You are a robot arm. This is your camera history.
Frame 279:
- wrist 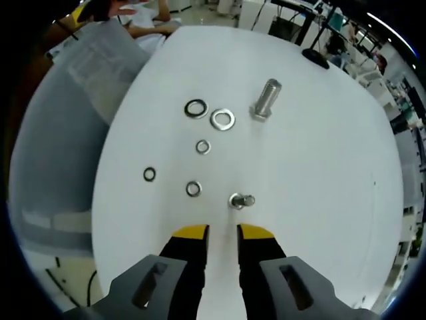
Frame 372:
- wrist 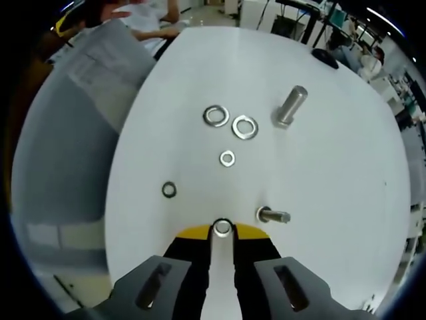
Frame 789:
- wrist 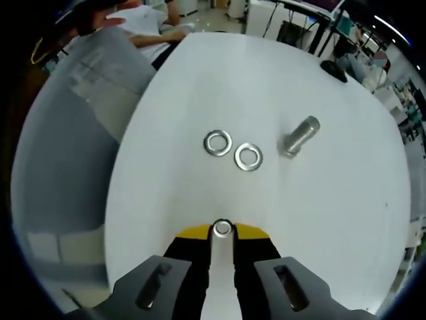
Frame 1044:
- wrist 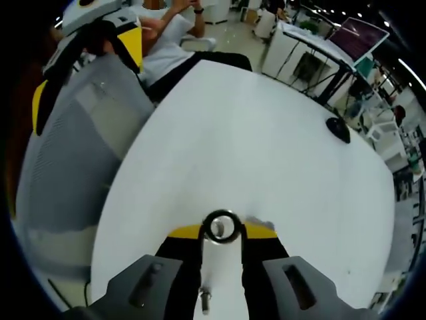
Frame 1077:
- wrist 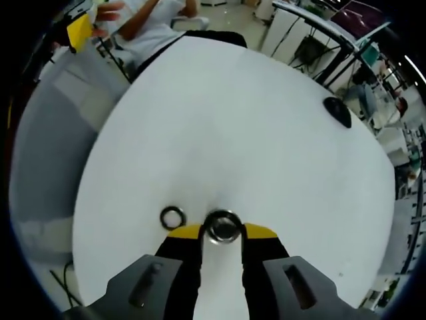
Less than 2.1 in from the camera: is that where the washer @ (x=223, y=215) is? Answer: No
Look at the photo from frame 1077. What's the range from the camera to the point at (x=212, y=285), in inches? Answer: 5.7
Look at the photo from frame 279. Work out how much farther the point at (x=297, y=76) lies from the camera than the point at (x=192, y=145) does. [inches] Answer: 2.4
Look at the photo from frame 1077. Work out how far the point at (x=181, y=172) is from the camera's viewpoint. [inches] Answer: 7.1
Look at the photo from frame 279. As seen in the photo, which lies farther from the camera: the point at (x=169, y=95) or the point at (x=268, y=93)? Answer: point at (x=169, y=95)
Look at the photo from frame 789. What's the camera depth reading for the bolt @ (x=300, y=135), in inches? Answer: 5.2
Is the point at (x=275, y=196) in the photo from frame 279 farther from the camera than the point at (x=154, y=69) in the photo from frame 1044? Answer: No
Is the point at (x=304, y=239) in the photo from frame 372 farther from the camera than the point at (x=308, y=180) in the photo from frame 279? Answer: No
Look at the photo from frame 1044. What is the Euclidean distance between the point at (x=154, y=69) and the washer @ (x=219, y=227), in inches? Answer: 28.0
